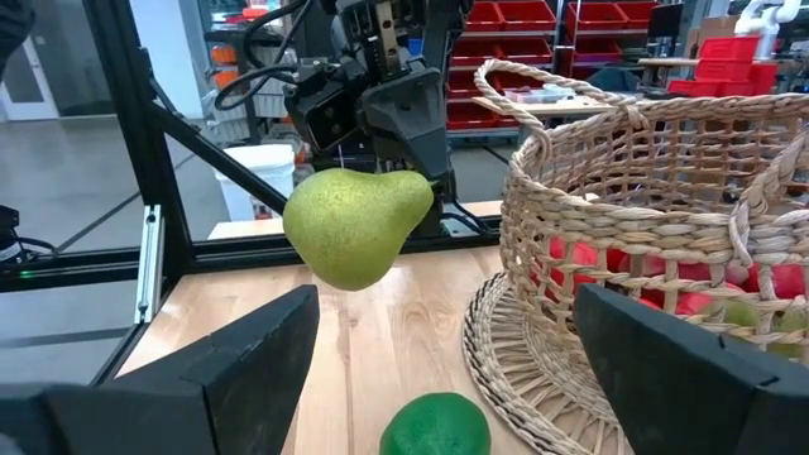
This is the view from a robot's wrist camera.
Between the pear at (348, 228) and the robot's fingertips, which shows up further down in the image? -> The robot's fingertips
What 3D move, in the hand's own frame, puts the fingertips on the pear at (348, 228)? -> 0.043 m left; 0.024 m down; 0.119 m forward
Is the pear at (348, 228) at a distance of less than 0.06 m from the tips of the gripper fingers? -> No
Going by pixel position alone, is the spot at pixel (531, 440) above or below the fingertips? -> Below
